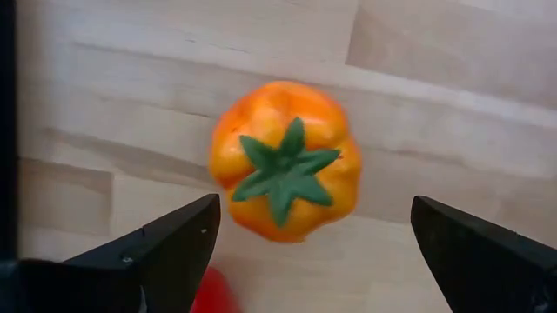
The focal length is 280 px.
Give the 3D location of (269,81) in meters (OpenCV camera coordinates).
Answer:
(-0.007, -0.047, 0.171)

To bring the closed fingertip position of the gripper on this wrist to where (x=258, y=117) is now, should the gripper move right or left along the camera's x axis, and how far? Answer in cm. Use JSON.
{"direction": "left", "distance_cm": 2.0}

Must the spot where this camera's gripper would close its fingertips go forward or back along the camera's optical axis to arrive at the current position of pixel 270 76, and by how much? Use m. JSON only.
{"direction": "forward", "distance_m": 0.061}

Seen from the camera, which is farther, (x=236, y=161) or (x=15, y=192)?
(x=15, y=192)

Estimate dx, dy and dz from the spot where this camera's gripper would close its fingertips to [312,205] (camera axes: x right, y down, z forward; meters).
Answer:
(0.004, 0.002, 0.017)

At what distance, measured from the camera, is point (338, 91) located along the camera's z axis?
0.571 ft

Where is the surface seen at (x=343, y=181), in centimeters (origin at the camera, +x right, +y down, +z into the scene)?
(2.9, 1.0, 12.9)

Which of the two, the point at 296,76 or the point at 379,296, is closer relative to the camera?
the point at 296,76

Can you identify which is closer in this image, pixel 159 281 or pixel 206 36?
pixel 159 281

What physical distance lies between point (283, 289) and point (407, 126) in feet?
0.47

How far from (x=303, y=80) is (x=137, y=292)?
0.14 metres

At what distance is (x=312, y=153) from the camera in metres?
0.12

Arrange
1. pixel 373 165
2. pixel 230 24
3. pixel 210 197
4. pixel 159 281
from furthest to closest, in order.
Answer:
pixel 373 165
pixel 230 24
pixel 210 197
pixel 159 281

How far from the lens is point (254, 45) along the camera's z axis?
0.547ft

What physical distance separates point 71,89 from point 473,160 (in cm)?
26.1

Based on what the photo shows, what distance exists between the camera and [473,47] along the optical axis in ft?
0.56

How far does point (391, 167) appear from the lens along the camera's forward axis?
0.612 ft

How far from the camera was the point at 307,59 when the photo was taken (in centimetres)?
16.9

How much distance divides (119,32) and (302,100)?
4.65 inches

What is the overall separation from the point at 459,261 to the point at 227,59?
5.92 inches

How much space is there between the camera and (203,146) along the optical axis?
0.18 metres

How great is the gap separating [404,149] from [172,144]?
5.89 inches

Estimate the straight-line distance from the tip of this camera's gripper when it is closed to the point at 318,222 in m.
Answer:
0.03

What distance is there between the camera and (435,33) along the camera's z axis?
168mm

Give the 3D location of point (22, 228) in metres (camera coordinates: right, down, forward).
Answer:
(-0.176, 0.047, 0.189)

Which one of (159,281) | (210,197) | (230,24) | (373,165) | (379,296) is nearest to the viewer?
(159,281)

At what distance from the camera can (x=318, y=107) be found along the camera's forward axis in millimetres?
131
